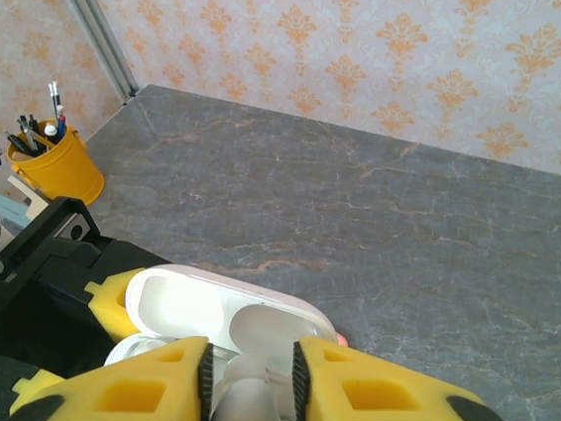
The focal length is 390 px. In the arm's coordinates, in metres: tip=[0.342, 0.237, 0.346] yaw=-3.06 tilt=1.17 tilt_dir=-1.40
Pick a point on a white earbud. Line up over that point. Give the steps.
White earbud: at (247, 395)
Where the gripper would land: (257, 360)
Gap right in the picture ~ -0.002 m
Gap up in the picture ~ -0.009 m
Picture right, in the arm's axes = (cos(yaw), sin(yaw)) = (cos(-3.06), sin(-3.06)) = (-0.997, -0.082)
Picture up, in the arm's axes = (-sin(yaw), cos(yaw)) = (0.082, -0.997)
Move = gap right * picture right + gap up * picture up = -0.002 * (-0.997, -0.082) + (-0.009) * (0.082, -0.997) = (0.001, 0.009) m
New position = tip + move = (0.342, 0.237) + (0.001, 0.009) = (0.343, 0.246) m
Length of the move = sqrt(0.001**2 + 0.009**2) = 0.009 m
Lined up before the move (within 0.02 m)? 0.009 < 0.02, so yes
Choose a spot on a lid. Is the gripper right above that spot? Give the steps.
Lid: at (184, 302)
Where the gripper would land: (257, 360)
Gap right in the picture ~ -0.023 m
Gap up in the picture ~ 0.019 m
Picture right, in the arm's axes = (cos(yaw), sin(yaw)) = (cos(-3.06), sin(-3.06)) = (-0.997, -0.082)
Picture up, in the arm's axes = (-sin(yaw), cos(yaw)) = (0.082, -0.997)
Move = gap right * picture right + gap up * picture up = -0.023 * (-0.997, -0.082) + 0.019 * (0.082, -0.997) = (0.024, -0.017) m
New position = tip + move = (0.342, 0.237) + (0.024, -0.017) = (0.366, 0.220) m
Length of the move = sqrt(0.024**2 + (-0.017)**2) = 0.029 m
Lined up (within 0.02 m)? 0.029 >= 0.02, so no
